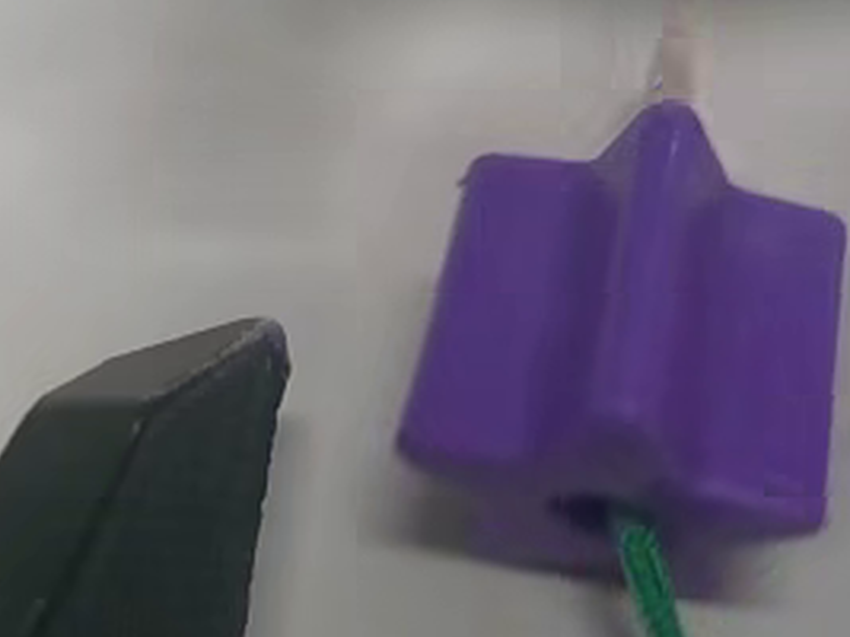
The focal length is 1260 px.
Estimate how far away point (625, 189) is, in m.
0.096
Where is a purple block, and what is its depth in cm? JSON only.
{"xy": [635, 307], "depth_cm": 8.7}
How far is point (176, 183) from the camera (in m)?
0.120
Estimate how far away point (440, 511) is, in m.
0.104
